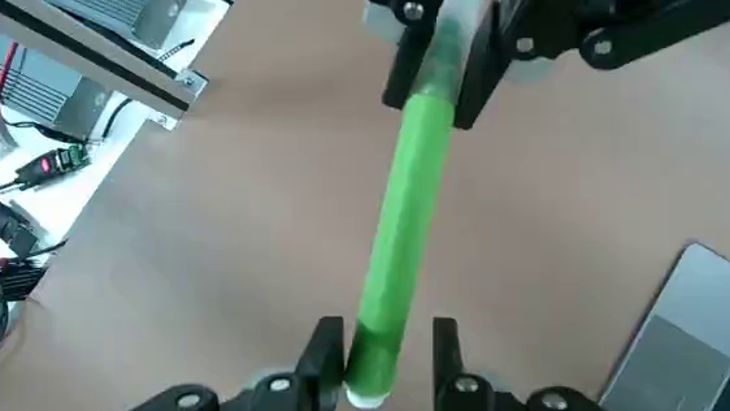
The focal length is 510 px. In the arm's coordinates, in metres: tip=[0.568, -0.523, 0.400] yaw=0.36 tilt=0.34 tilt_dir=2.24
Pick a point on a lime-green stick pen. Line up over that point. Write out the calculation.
Lime-green stick pen: pixel (429, 111)
Going straight down, the gripper lands at: (391, 343)
Offset right in the image ≈ 0.015 m
Offset up in the image ≈ 0.066 m
Image right, in the arm's axes = (cos(yaw), sin(yaw)) = (cos(0.36), sin(0.36)) = (0.936, 0.352)
Image up, in the arm's axes = (-sin(yaw), cos(yaw)) = (-0.352, 0.936)
Move = offset right × image right + offset up × image up = 0.015 × (0.936, 0.352) + 0.066 × (-0.352, 0.936) = (-0.009, 0.067) m
Target = tip + move = (0.568, -0.523) + (-0.009, 0.067) = (0.559, -0.456) m
Distance to move = √((-0.009)² + 0.067²) = 0.068 m
Lined up before moving (within 0.02 m)? 0.068 ≥ 0.02, so no
